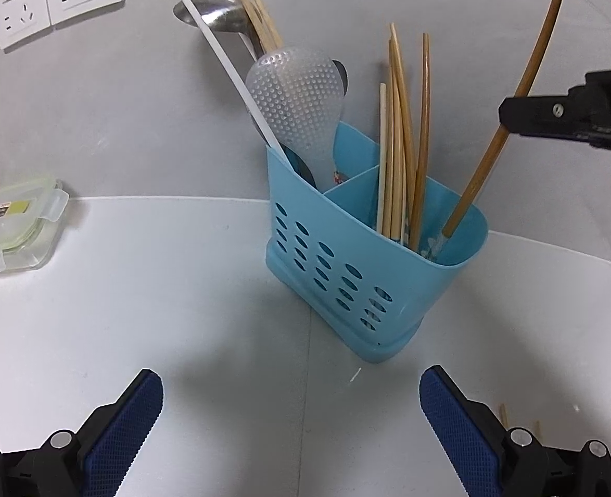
Query: For this image, is the camera closer to point (492, 381) or not, when compared with point (158, 437)? (Y/N)
Result: N
Query: Is point (302, 164) nearer the camera than point (165, 119), or is it the reverse? Tell me briefly.
Result: Point (302, 164), it seems.
Query: How far is the blue perforated utensil holder at pixel (344, 277) from me, looking through this camera? Answer in a sentence.
Result: The camera is 22.6 cm from the blue perforated utensil holder at pixel (344, 277).
